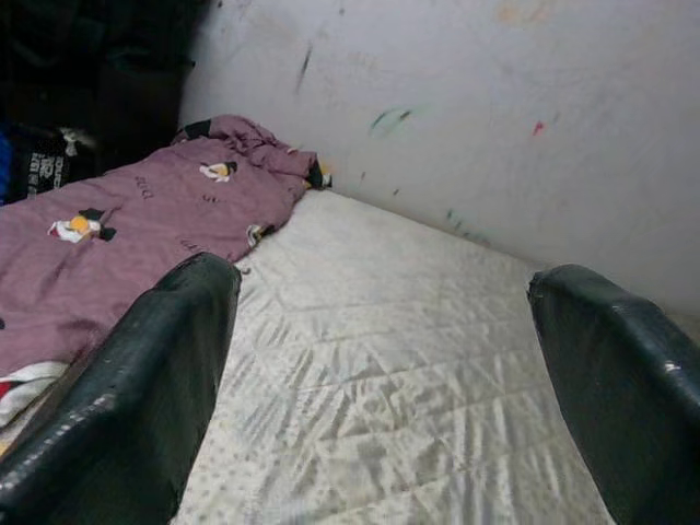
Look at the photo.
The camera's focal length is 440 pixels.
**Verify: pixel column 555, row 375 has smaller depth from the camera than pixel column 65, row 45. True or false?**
true

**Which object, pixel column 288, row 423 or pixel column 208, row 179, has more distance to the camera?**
pixel column 208, row 179

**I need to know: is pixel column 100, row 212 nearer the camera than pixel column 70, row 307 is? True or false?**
false

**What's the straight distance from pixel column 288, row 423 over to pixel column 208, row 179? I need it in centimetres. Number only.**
74.2

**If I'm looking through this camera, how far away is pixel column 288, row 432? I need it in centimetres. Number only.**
55.8

